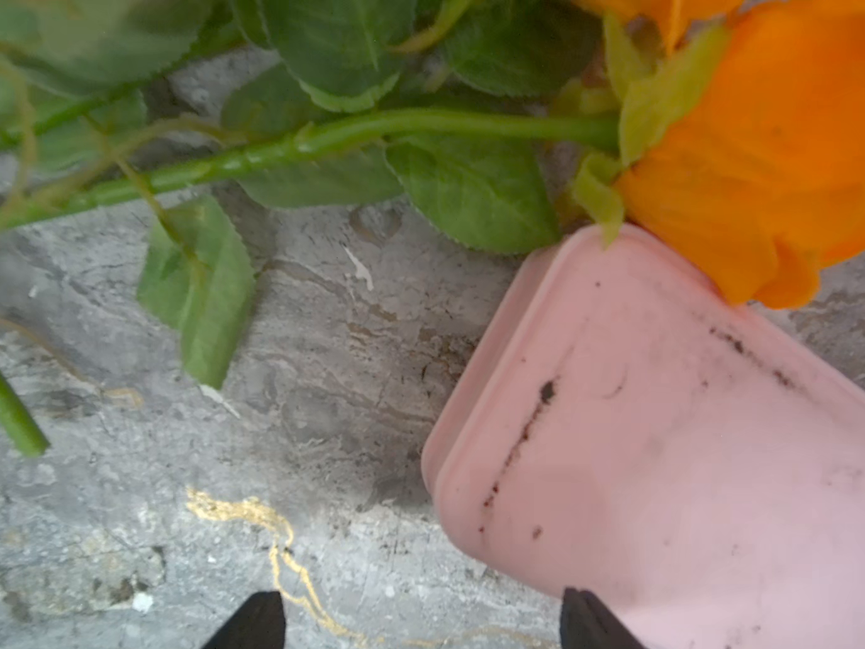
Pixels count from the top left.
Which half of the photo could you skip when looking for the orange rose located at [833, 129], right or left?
left

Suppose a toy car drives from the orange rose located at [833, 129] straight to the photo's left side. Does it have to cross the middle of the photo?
yes

